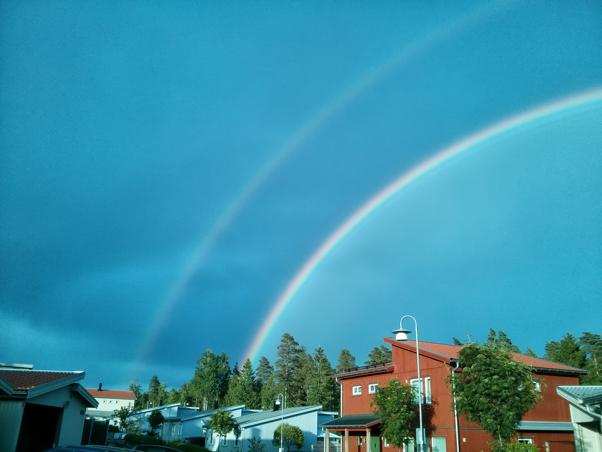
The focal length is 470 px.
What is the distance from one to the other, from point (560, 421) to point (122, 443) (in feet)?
118

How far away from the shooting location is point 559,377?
33.8 m

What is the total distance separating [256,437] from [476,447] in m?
27.4

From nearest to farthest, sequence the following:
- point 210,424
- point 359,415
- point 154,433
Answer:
point 359,415 < point 210,424 < point 154,433

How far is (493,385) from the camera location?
25000 millimetres

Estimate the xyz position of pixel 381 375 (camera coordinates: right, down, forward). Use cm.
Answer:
(659, 1227, 3878)

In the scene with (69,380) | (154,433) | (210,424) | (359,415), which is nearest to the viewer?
(69,380)

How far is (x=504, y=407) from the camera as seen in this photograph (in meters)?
24.5

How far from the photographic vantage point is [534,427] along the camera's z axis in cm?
3086

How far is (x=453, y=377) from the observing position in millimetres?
27516

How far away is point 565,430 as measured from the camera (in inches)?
1272

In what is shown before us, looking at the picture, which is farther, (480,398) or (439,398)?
(439,398)

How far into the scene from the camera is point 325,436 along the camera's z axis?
134ft

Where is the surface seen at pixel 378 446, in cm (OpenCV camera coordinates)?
(593, 1681, 3597)

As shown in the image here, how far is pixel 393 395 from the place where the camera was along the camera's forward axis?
1265 inches

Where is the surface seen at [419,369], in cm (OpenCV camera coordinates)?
(744, 905, 2970)

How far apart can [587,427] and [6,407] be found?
27193mm

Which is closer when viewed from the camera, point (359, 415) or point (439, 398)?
point (439, 398)

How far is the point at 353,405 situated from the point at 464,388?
1693cm

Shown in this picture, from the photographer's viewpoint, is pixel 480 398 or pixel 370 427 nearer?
pixel 480 398

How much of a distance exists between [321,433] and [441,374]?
27505 mm

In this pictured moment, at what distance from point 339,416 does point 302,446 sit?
10983 millimetres

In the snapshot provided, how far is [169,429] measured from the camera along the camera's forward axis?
65562mm
